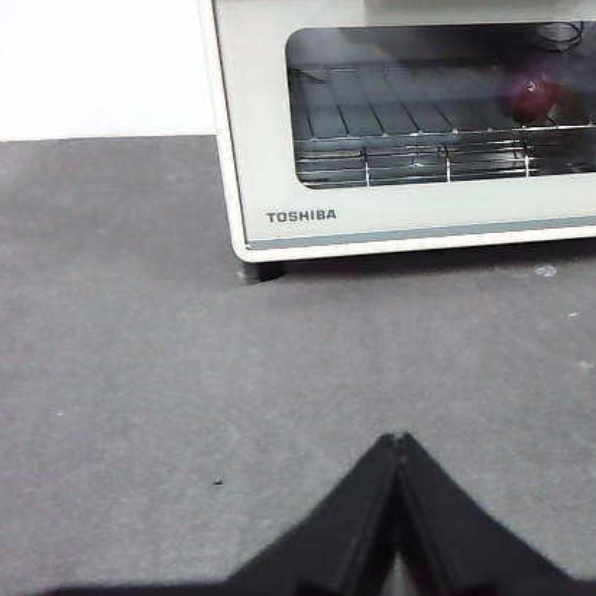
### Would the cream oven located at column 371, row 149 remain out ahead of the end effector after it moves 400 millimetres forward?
no

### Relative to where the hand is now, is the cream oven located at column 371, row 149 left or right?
left

